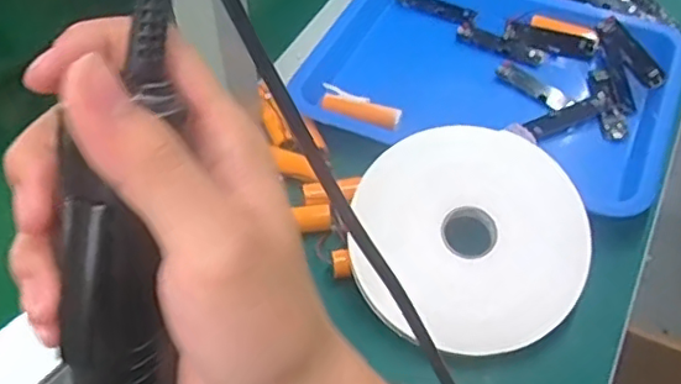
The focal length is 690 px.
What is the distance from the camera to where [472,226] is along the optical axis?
1.731ft

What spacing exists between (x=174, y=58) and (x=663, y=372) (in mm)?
938

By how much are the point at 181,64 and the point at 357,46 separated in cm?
49.0

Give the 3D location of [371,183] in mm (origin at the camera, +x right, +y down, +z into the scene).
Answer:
(24, -7, 535)

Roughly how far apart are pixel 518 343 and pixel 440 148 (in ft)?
0.52

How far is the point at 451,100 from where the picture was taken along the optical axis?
659 millimetres

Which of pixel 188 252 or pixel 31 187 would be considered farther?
pixel 31 187

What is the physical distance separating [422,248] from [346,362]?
11.65 inches

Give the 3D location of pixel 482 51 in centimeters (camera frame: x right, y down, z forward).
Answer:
(14.5, -14.4, 70.4)

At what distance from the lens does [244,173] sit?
0.21m

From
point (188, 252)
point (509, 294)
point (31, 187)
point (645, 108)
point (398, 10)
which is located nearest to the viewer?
point (188, 252)

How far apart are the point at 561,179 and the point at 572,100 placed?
0.15 m

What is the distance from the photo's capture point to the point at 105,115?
0.17 meters

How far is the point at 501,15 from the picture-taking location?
72.7 cm

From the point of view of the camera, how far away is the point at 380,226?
0.52m

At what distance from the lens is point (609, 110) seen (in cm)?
65.0

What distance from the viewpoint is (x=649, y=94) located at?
0.64 metres

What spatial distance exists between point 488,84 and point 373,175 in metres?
0.21

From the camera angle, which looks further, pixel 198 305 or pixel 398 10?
pixel 398 10

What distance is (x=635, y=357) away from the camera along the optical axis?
96.7 cm

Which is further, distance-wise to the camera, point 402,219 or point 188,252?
point 402,219

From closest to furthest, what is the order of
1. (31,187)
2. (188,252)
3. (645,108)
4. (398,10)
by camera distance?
(188,252) < (31,187) < (645,108) < (398,10)

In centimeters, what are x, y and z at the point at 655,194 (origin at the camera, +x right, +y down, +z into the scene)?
(26.3, 0.2, 57.2)
